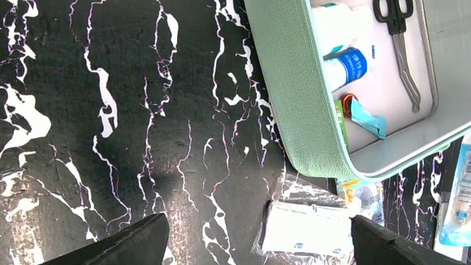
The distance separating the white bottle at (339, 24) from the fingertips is 0.221m.
